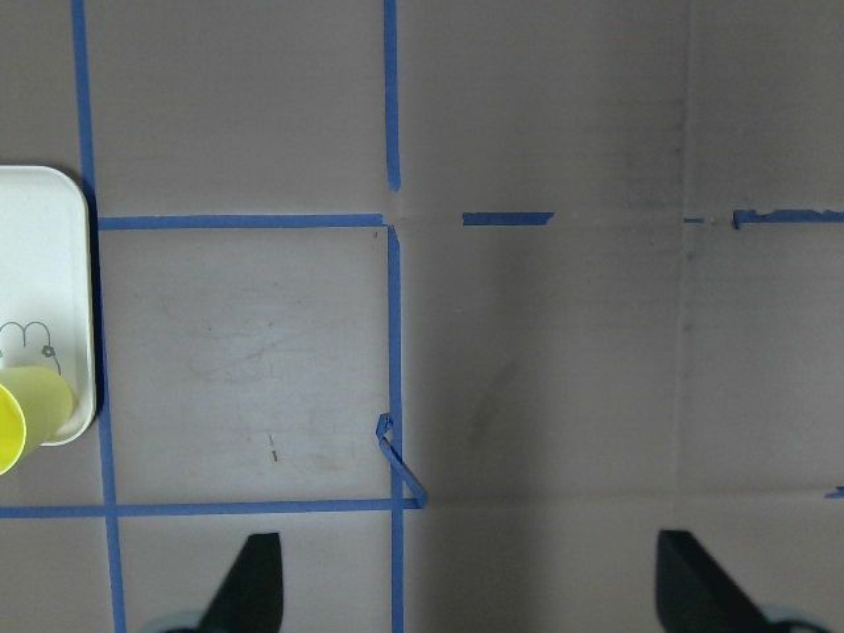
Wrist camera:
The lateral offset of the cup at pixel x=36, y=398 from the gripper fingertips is 293 millimeters left.
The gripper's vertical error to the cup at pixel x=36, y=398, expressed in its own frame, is 29 millimeters down.
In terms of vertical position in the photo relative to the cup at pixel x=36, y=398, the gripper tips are further down.
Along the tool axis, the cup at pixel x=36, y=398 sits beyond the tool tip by 277 millimeters.
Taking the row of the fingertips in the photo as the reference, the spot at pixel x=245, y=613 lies below it.
